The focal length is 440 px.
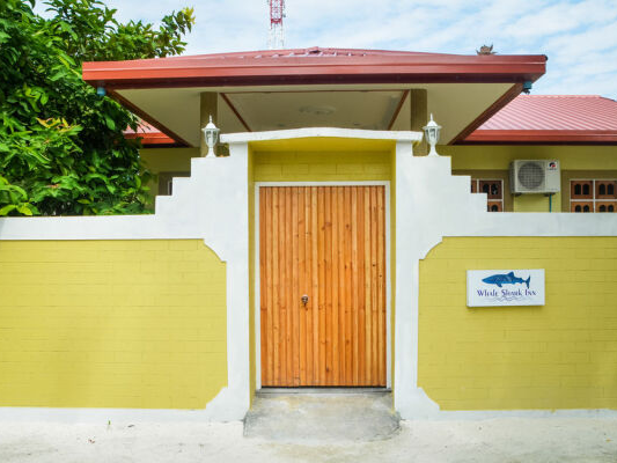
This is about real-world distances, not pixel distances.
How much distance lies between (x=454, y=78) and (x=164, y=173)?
5.71m

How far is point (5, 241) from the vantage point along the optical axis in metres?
4.57

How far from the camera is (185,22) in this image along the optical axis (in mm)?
7675

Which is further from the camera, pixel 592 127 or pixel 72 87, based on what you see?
pixel 592 127

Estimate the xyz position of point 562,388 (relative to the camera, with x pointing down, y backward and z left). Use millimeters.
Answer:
(1570, -4313, -2539)

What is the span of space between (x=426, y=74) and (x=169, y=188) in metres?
5.25

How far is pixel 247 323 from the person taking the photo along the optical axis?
14.6 feet

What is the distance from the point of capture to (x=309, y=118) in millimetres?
7126

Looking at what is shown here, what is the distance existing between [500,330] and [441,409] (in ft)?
3.23

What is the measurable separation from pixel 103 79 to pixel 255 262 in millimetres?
2636

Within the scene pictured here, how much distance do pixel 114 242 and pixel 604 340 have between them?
5.02m

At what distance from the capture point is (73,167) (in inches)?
222

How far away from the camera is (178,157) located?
333 inches

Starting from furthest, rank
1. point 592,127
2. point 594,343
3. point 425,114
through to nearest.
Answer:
point 592,127, point 425,114, point 594,343

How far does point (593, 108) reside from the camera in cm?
936

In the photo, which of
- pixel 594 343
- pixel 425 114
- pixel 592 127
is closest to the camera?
pixel 594 343

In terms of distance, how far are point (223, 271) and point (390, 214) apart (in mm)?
1818

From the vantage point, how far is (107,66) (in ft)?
16.3

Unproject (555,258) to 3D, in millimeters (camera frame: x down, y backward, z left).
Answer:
(272, -4320, -2471)

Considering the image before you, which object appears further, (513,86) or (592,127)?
(592,127)

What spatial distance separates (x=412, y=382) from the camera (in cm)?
436

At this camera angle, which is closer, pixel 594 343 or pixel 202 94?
pixel 594 343

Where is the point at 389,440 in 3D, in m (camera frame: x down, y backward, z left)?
(1.90, -3.99, -0.74)
